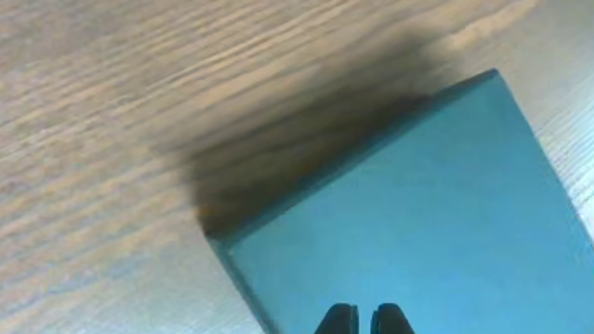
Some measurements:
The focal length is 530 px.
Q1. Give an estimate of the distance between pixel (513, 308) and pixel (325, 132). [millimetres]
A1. 171 mm

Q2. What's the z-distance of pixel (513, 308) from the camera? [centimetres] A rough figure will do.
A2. 31 cm

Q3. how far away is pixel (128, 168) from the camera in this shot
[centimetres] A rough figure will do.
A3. 34 cm

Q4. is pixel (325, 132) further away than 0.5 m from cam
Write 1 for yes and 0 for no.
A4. 0

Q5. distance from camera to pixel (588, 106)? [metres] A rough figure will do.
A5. 0.45 m

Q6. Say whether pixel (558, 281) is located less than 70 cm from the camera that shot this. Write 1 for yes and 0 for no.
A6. 1

